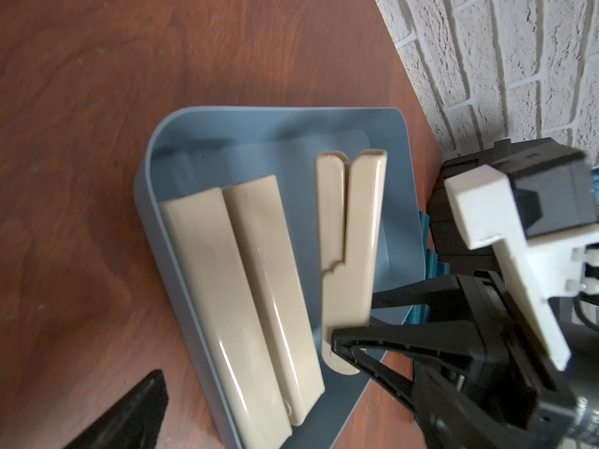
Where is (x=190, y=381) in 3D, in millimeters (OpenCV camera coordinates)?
(-58, 78, 133)

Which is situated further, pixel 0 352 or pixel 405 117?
pixel 405 117

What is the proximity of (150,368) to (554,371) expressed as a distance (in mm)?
182

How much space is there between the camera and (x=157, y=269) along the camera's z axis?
12.4 cm

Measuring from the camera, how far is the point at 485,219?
114 millimetres

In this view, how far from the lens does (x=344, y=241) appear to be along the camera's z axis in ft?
0.456

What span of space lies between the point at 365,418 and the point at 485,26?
515mm

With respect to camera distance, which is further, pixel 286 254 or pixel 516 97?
pixel 516 97

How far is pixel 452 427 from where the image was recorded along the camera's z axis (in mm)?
73

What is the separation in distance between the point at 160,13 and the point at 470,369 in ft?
0.745

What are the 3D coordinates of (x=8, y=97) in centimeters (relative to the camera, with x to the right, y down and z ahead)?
(-10.5, -4.3, 9.0)

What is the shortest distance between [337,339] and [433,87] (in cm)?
49.3

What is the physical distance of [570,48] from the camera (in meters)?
0.385

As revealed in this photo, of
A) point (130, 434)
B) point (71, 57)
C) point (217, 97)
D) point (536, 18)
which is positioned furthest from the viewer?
point (536, 18)

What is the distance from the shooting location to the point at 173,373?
12.7cm

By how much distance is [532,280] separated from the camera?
0.376ft

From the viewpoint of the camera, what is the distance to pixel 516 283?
0.125m

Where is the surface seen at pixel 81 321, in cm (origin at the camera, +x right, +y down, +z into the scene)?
(-8.9, 3.7, 10.1)

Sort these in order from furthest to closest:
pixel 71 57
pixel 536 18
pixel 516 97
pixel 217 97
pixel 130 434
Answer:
1. pixel 516 97
2. pixel 536 18
3. pixel 217 97
4. pixel 71 57
5. pixel 130 434

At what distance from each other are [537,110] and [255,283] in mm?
624

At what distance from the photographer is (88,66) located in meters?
0.108

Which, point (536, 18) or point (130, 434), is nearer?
point (130, 434)

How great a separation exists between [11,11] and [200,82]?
7.2 cm
